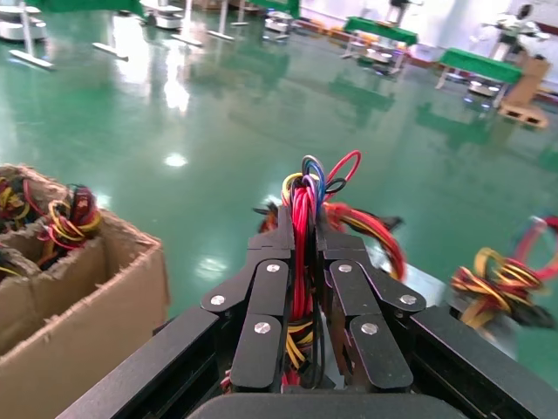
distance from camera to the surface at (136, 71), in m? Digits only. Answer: 3.533
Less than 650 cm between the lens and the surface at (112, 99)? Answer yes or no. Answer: yes
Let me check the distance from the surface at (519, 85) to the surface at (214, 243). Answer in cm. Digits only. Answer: 557.7
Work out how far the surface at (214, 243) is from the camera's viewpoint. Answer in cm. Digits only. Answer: 186.3
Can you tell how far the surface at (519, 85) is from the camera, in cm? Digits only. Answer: 547.3
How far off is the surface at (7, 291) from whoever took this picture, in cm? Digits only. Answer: 36.3
